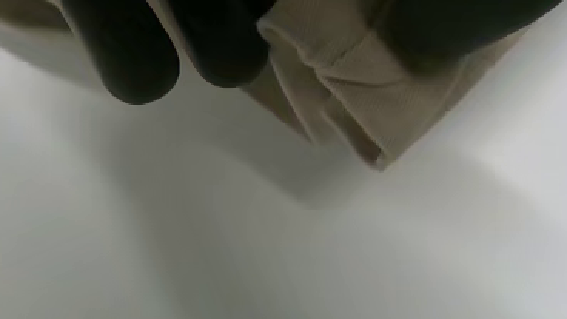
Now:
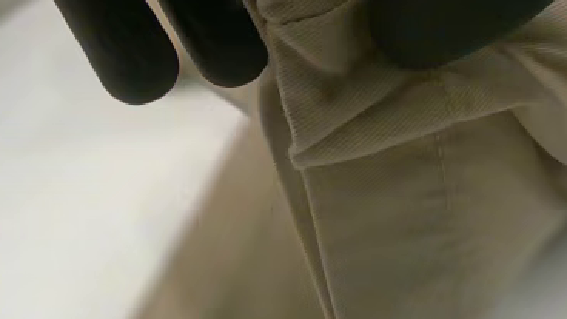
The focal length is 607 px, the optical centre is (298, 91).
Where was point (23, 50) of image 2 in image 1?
out of view
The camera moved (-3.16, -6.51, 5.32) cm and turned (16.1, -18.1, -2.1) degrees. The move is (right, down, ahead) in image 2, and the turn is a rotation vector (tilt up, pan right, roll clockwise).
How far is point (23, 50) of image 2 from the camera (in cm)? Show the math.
In image 1: out of view, so can't triangulate
Depth by eye ≈ 60.8 cm
